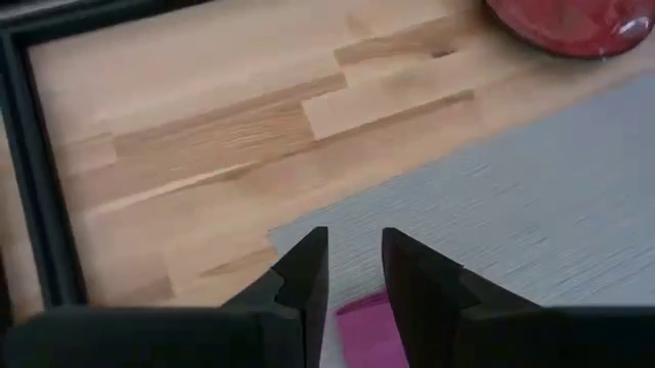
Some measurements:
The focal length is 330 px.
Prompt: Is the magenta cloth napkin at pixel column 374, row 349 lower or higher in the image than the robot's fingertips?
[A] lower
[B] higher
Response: [A]

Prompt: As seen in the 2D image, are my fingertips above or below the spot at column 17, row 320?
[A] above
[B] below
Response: [A]

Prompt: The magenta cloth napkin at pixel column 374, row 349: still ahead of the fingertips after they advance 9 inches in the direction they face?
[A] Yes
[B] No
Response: [B]

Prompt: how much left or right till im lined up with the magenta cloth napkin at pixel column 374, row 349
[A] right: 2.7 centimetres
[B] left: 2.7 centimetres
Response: [A]

